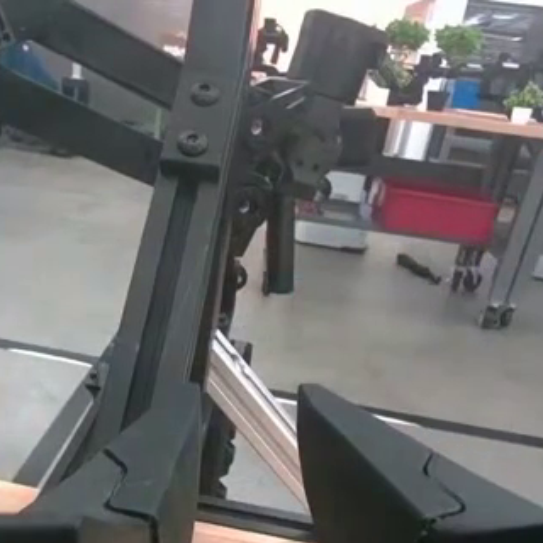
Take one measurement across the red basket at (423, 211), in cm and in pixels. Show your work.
Real span: about 60.8 cm
Edge pixels: (374, 202), (494, 222)
Span in pixels = sqrt((494 - 374)^2 + (222 - 202)^2) = 122 px
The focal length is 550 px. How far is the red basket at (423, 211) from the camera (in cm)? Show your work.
Distance from the camera = focal length * real span / span in pixels = 550 * 60.8 / 122 = 274.1 cm
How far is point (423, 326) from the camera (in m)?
2.81
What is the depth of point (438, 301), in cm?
316.8
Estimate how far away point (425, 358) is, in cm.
247.0
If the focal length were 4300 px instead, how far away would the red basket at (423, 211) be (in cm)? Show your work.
Distance from the camera = focal length * real span / span in pixels = 4300 * 60.8 / 122 = 2143.0 cm
